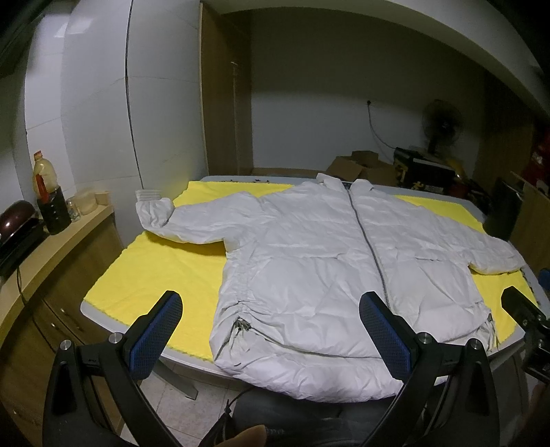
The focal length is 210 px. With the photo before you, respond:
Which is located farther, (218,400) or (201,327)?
(218,400)

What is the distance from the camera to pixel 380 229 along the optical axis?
516 millimetres

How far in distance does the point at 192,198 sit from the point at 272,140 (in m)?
1.666

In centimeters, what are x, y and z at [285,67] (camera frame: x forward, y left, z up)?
(170.1, -13.9, 169.3)

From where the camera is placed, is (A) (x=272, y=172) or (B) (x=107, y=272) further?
(A) (x=272, y=172)

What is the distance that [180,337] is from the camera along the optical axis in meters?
0.310

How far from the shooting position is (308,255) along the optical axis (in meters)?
0.414

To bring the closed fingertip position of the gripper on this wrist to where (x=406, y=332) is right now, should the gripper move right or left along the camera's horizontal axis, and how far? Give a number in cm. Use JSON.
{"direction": "right", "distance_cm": 5.7}

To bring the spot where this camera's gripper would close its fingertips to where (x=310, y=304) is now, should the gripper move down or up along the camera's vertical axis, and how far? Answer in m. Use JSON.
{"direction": "down", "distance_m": 0.075}

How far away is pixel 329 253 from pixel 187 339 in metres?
0.315

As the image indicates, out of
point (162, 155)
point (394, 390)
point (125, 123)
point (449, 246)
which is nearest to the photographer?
point (394, 390)

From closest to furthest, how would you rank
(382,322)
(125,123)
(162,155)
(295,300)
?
(382,322) → (295,300) → (125,123) → (162,155)

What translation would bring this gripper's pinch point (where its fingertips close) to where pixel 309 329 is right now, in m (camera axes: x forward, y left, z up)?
(0.141, -0.053, -0.100)

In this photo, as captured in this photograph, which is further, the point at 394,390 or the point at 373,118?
the point at 373,118

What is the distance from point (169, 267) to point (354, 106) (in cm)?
218.9

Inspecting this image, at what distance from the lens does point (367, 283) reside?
35.2 cm

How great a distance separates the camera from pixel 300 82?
176.7cm

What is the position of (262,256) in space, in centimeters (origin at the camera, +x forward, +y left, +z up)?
(41.8, 1.8, -4.7)

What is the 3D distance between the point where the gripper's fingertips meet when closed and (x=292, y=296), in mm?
209

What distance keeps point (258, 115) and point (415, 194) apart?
1828 mm

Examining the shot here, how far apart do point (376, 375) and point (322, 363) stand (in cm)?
7.8

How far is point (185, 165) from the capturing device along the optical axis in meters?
0.891

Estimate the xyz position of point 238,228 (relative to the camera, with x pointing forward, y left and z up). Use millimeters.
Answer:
(503, 79, 9)

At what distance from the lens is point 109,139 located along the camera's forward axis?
52.4 centimetres

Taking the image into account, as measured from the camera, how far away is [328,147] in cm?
209.0

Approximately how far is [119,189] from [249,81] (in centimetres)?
181.9

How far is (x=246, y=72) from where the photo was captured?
5.338ft
